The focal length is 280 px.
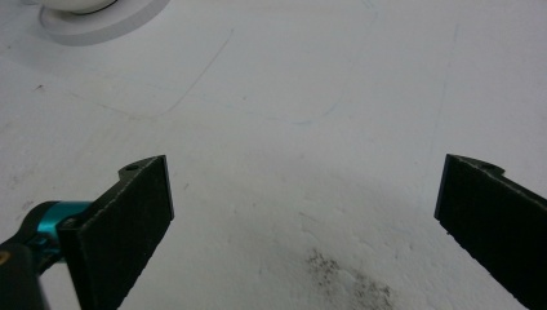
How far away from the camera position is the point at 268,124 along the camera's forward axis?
0.729ft

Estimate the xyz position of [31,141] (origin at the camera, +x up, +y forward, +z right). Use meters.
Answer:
(0.012, 0.250, -0.217)

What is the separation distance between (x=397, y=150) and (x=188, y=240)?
15.4 centimetres

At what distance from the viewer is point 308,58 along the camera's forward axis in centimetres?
25.4

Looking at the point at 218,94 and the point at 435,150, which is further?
the point at 218,94

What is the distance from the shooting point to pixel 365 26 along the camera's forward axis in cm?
26.5

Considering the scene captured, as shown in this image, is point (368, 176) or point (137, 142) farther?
point (137, 142)

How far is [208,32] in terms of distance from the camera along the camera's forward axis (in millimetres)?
297

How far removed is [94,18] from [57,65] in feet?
0.224

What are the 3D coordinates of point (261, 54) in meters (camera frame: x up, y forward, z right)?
(0.094, 0.265, -0.011)

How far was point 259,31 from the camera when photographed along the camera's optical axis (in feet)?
0.931

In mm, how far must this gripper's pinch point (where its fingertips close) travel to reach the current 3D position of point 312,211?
76

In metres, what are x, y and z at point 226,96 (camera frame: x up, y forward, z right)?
(0.051, 0.245, -0.041)

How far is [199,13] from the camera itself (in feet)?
1.049

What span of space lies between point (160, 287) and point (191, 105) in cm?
14.5

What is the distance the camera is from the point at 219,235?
18.0cm

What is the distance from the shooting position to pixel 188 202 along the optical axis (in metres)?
0.196

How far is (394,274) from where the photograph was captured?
155 mm

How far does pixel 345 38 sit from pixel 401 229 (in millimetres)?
180

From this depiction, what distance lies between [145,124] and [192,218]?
0.338 feet

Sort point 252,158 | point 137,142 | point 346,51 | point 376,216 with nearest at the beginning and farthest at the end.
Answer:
point 376,216, point 252,158, point 137,142, point 346,51

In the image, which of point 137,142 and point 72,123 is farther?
point 72,123

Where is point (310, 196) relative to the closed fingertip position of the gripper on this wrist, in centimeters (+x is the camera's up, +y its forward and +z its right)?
(-2.1, 7.3, 1.6)

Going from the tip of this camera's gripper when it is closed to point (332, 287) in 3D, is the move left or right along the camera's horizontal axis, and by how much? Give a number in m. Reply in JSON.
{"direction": "right", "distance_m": 0.024}

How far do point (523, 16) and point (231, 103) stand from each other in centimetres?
26.5

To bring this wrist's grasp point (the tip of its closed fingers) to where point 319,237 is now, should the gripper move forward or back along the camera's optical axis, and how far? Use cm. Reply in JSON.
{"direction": "forward", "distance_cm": 5.9}

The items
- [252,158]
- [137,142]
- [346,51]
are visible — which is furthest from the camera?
[346,51]
